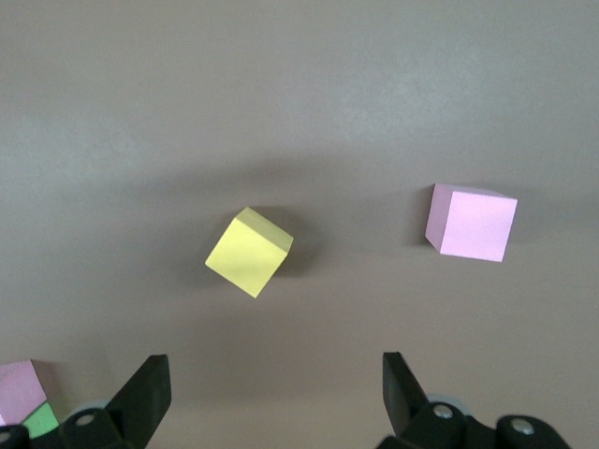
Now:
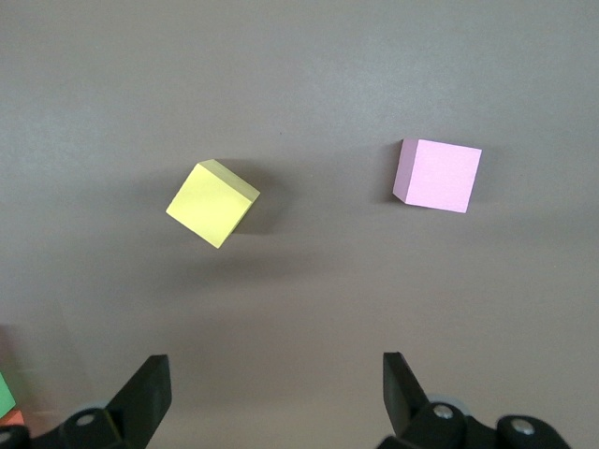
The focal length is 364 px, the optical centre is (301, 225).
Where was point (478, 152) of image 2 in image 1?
[514, 202]
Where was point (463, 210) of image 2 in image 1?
[499, 259]
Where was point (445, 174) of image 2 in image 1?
[479, 225]
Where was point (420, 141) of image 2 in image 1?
[454, 193]
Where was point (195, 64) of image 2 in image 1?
[228, 117]
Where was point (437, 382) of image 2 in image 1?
hidden
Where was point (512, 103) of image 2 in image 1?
[546, 145]
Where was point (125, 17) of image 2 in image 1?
[162, 76]
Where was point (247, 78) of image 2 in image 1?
[279, 129]
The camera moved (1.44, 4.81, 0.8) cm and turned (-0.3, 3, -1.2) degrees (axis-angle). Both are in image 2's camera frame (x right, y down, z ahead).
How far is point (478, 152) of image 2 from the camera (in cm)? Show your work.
Same point in image 1: (514, 202)
Lens distortion: small
Without the rotation = (514, 202) rotated by (0.3, -3, 1.2) degrees = (490, 205)
Parallax in y = 205 − 152 = 53 px
Pixels from centre = 205 − 225 = -20 px
Depth = (focal length × move down − pixels from centre × move ahead) / parallax = (364 × 4.81 − (-20) × 0.8) / 53 = (1750.84 − (-16)) / 53 = 1766.84 / 53 = 33.3 cm
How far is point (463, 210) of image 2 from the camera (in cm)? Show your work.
Same point in image 1: (499, 259)
Lens distortion: small
Without the rotation = (499, 259) rotated by (0.3, -3, 1.2) degrees = (474, 260)
Parallax in y = 260 − 210 = 50 px
Pixels from centre = 260 − 225 = 35 px
Depth = (focal length × move down − pixels from centre × move ahead) / parallax = (364 × 4.81 − 35 × 0.8) / 50 = (1750.84 − 28) / 50 = 1722.84 / 50 = 34.5 cm
